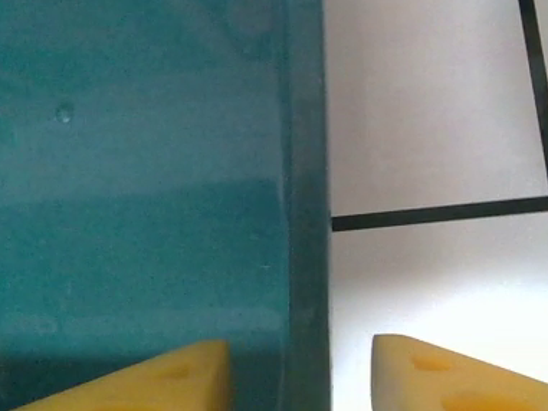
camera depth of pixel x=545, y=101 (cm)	14
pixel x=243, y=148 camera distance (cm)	15
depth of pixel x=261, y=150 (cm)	15
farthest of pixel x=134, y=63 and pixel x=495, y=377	pixel x=134, y=63
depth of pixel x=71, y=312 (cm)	16
